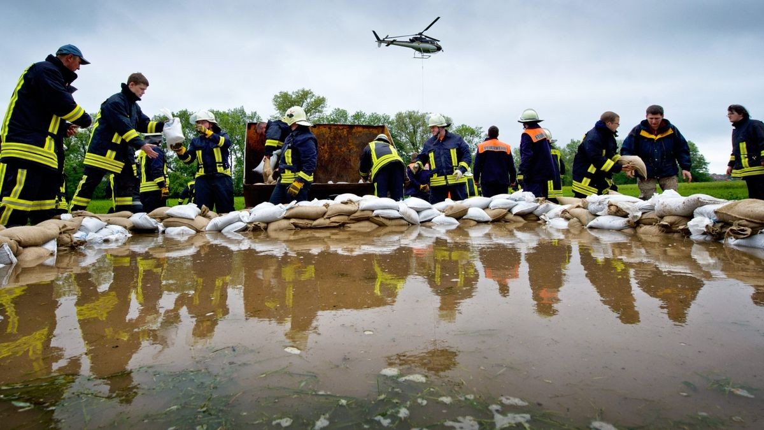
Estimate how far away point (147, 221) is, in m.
4.902
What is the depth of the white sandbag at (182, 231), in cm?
490.2
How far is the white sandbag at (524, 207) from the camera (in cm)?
565.6
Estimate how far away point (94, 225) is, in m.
4.305
